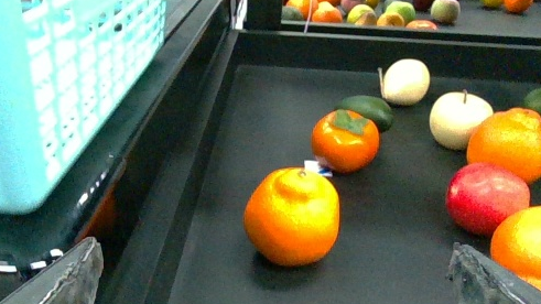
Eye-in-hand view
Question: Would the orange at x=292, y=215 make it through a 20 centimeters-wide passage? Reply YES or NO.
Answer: YES

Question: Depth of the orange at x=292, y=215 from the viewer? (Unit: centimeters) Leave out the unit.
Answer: 41.8

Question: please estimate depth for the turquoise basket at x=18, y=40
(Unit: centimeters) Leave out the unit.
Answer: 19.1

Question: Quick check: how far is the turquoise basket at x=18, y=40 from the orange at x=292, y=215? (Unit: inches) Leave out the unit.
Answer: 11.4

